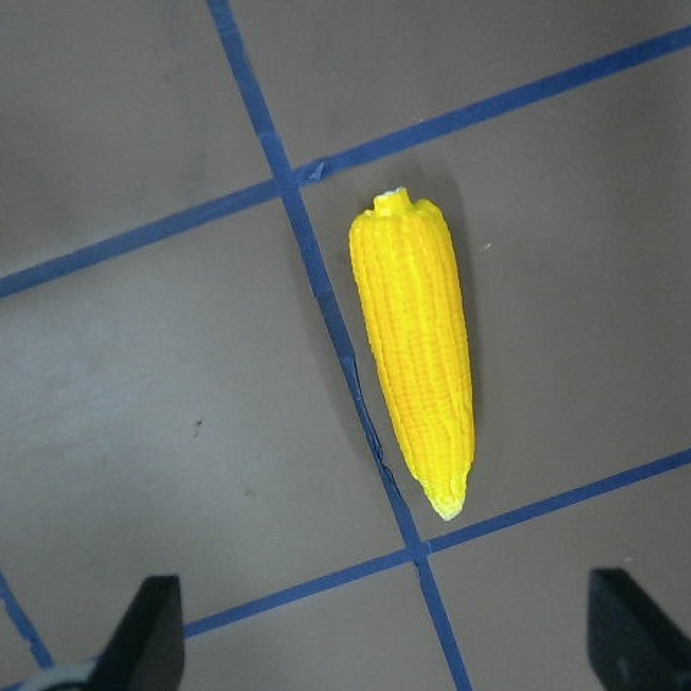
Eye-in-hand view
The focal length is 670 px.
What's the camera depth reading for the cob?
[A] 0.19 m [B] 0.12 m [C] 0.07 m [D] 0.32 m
D
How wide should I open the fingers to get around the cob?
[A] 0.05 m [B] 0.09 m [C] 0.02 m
A
